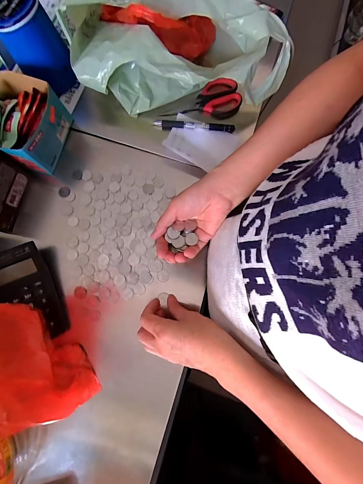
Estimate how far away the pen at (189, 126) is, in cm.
39.8
